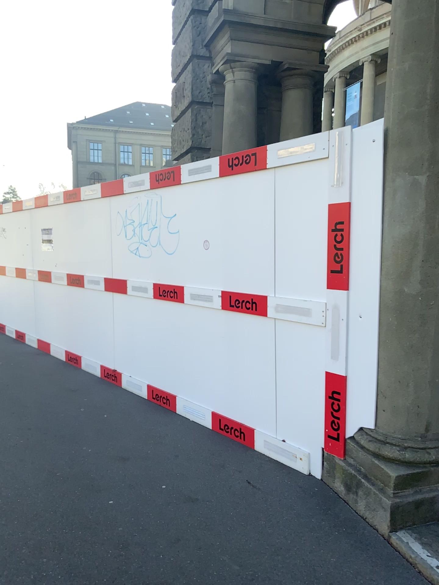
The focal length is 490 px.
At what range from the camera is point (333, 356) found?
2.89 meters

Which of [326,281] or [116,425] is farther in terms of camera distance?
[116,425]

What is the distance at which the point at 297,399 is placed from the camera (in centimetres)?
316

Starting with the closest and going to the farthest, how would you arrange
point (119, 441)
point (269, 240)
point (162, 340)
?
point (269, 240), point (119, 441), point (162, 340)

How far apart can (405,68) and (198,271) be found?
2073mm

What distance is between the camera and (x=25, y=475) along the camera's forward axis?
3117mm

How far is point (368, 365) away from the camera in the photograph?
2744 mm

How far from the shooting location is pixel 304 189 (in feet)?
10.0

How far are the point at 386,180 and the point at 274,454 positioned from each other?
1964mm

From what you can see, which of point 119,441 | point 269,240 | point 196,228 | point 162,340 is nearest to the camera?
point 269,240

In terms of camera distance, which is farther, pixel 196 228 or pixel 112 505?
pixel 196 228

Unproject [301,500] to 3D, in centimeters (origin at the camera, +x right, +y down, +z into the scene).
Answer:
(48, 124, 281)

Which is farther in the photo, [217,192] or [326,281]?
[217,192]

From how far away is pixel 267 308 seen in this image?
3.32 metres

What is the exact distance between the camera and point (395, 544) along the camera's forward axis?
2.34 meters

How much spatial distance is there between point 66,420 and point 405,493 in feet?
8.90

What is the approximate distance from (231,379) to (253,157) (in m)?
1.64

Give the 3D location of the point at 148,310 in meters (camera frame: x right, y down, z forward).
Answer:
(-0.66, 0.23, 4.59)

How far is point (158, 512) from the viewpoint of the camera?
8.88ft

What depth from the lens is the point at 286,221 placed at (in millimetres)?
3166

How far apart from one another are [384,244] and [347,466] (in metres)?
1.27

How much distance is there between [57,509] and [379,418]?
187 centimetres

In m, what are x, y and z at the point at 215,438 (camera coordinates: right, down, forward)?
(-0.03, 1.17, 3.72)
